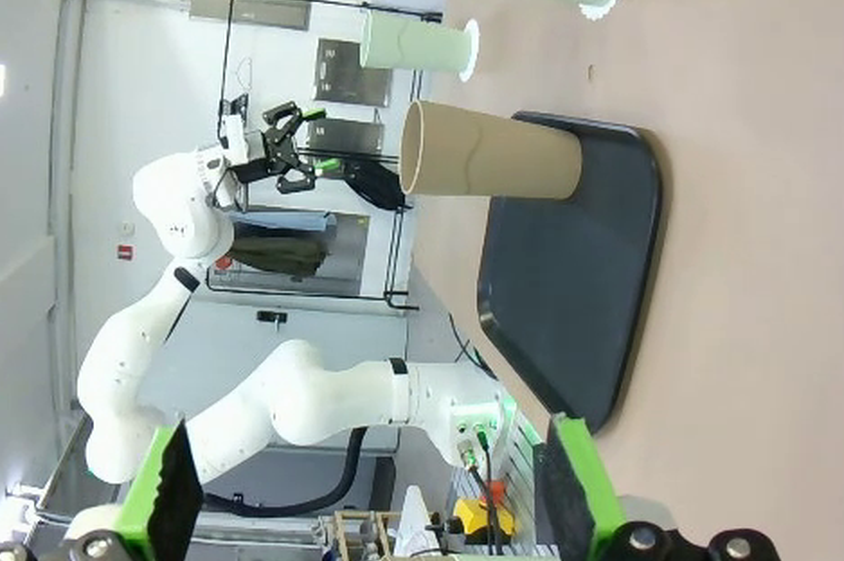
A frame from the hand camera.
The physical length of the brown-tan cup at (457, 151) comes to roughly 6.6 inches.
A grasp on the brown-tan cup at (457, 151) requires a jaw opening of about 2.8 inches.
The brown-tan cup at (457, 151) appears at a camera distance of 21.5 inches.
